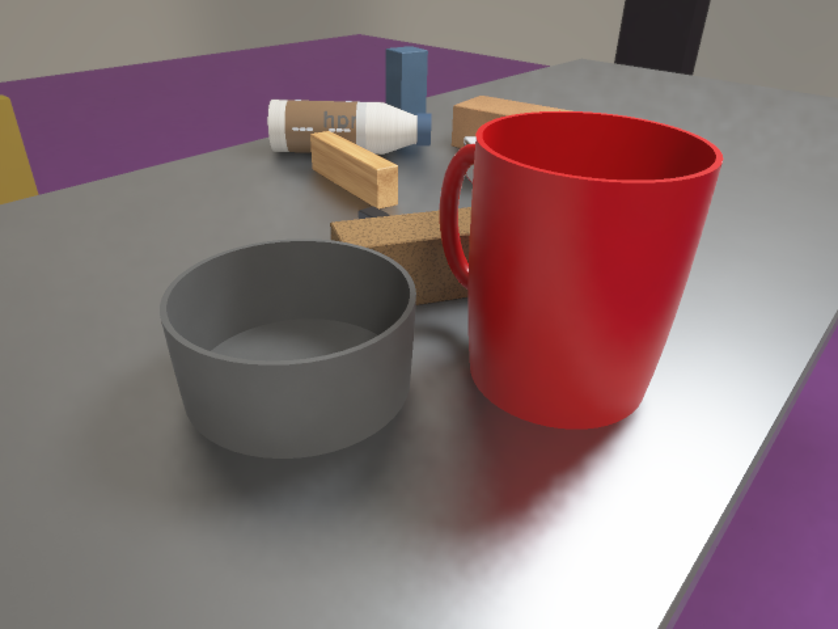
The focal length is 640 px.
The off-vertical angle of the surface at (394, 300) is 2 degrees.
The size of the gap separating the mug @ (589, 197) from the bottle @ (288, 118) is 10.6 inches.
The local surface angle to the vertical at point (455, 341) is 90 degrees.
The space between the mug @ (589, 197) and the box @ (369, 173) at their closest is 6.0 inches.
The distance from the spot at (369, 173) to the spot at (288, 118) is 5.5 inches.
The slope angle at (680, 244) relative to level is 89 degrees.
